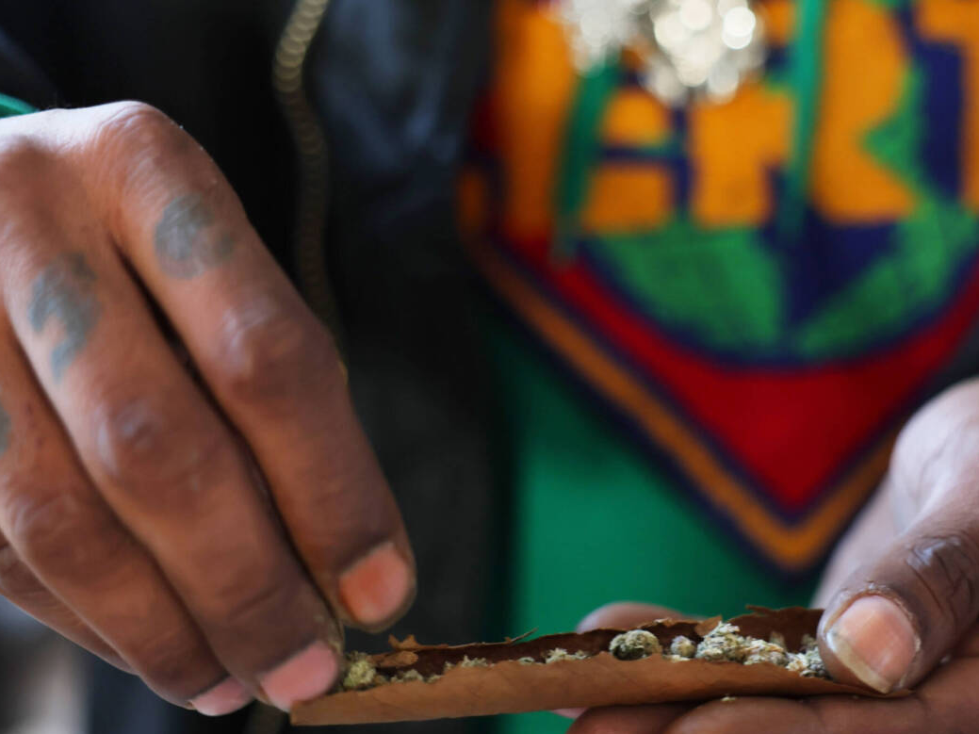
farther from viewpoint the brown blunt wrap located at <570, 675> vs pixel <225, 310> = the brown blunt wrap located at <570, 675>
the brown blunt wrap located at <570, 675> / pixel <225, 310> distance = 9 centimeters
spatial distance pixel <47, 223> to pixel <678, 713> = 14 centimeters
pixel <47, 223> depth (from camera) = 15 centimeters
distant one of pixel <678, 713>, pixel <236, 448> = pixel <678, 713>
